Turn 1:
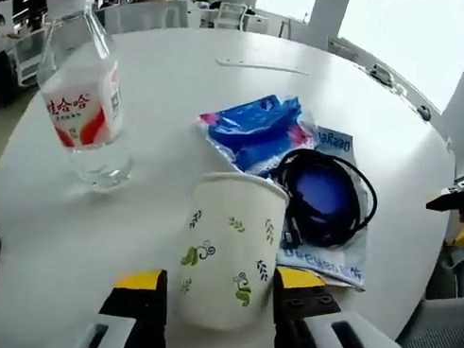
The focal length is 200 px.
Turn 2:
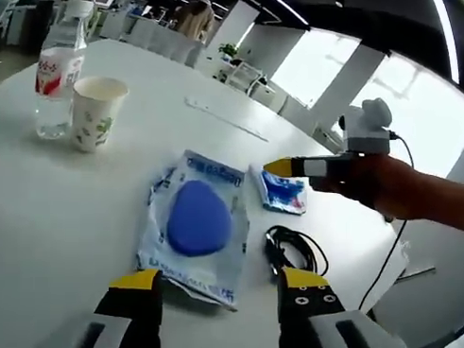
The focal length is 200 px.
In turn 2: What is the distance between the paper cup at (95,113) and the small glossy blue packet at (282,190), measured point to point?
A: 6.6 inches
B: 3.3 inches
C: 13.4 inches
C: 13.4 inches
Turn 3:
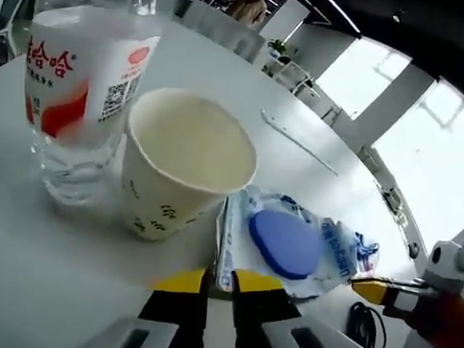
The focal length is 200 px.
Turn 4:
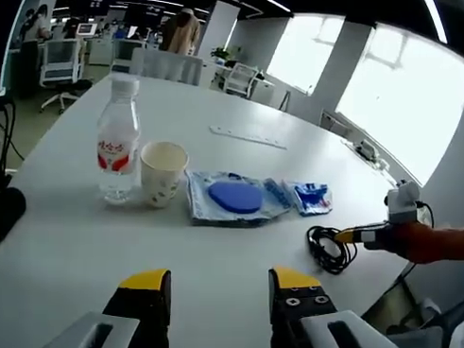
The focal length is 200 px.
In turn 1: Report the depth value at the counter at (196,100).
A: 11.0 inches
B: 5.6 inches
A: 11.0 inches
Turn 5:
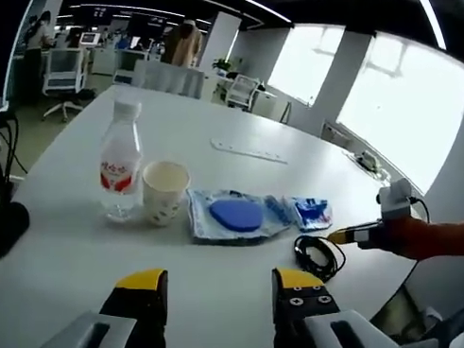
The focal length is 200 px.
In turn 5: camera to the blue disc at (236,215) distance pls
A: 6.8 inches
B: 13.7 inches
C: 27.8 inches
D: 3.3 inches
B: 13.7 inches
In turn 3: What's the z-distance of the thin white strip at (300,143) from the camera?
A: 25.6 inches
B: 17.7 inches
B: 17.7 inches
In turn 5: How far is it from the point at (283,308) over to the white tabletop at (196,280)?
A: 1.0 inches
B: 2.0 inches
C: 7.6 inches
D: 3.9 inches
C: 7.6 inches
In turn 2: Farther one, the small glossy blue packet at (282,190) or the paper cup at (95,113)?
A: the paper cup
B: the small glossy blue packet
B: the small glossy blue packet
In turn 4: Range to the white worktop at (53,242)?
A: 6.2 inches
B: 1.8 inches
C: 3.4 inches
A: 6.2 inches
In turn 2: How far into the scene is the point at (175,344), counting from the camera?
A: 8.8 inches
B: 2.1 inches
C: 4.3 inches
C: 4.3 inches
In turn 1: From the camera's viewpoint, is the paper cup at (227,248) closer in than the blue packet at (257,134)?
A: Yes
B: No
A: Yes
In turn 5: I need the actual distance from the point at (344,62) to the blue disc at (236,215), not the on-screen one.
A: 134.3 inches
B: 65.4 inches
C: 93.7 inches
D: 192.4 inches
A: 134.3 inches
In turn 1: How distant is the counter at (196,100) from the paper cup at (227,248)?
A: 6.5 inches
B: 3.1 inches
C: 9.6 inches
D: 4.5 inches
C: 9.6 inches
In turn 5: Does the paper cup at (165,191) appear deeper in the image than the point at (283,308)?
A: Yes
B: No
A: Yes
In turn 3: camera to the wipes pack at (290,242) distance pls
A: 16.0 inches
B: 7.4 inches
B: 7.4 inches
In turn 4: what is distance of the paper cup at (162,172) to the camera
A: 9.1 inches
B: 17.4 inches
A: 9.1 inches
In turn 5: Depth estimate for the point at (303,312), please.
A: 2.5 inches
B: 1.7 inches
A: 2.5 inches
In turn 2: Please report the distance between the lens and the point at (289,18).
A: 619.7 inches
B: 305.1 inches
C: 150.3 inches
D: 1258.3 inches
C: 150.3 inches
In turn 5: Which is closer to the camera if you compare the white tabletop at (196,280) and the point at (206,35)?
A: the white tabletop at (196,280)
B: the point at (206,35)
A: the white tabletop at (196,280)
